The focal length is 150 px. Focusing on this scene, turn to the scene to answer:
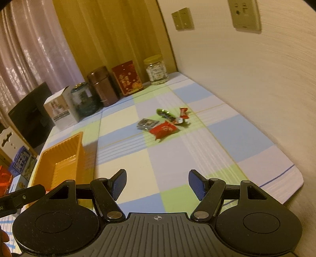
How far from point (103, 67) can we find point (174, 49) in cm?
38.2

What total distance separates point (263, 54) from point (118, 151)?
1.495ft

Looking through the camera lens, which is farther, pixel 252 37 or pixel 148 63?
pixel 148 63

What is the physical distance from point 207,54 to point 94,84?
1.708 feet

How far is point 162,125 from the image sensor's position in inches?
16.13

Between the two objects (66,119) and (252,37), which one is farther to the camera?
(66,119)

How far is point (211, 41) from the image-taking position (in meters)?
0.358

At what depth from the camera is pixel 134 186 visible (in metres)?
0.325

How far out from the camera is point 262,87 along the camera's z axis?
0.849 feet

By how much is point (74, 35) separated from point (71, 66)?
94.2 centimetres

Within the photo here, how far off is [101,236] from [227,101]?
19.67 inches

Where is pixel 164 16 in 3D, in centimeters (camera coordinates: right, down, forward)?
(4.1, -60.8, 55.6)

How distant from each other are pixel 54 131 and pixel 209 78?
851 millimetres

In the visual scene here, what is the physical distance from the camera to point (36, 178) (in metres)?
0.357

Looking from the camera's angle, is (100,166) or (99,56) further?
(99,56)

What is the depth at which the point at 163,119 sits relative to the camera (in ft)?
1.582

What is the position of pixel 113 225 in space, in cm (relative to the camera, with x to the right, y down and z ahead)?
(-1.7, 3.5, 5.0)

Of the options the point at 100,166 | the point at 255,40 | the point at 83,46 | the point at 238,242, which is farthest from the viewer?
the point at 83,46

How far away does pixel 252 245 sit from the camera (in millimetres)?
33

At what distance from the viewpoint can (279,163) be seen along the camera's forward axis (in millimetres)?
237

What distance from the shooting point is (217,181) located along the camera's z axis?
0.091m

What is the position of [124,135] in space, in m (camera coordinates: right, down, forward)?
(-0.105, -0.005, 0.482)

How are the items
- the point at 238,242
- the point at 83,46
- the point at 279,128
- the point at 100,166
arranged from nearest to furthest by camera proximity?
the point at 238,242 → the point at 279,128 → the point at 100,166 → the point at 83,46
